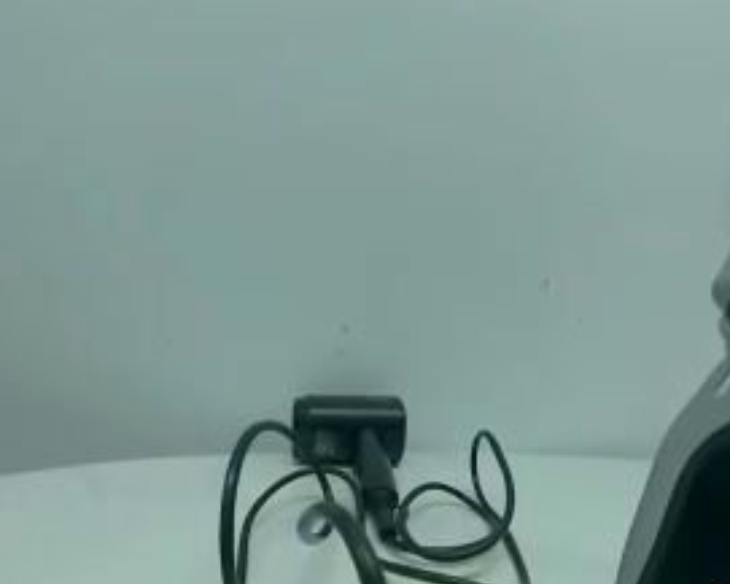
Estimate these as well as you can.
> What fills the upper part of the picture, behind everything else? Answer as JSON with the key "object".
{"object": "wall"}
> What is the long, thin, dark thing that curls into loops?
It is a dark cable.
> Measure pixel (x=224, y=133) to the hair dryer at (x=351, y=434), straight line. Measure in inches.
Roughly 14.9in.
> By how much does the camera's distance to pixel (x=224, y=133) exceed its distance to the hair dryer at (x=351, y=434)? Measure in inches.
Roughly 3.9in.
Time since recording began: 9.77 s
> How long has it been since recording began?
9.77 s
> How much distance separates the camera from pixel (x=354, y=491)? Measure in inches.
Roughly 12.2in.
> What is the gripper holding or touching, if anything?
Nothing that can be seen
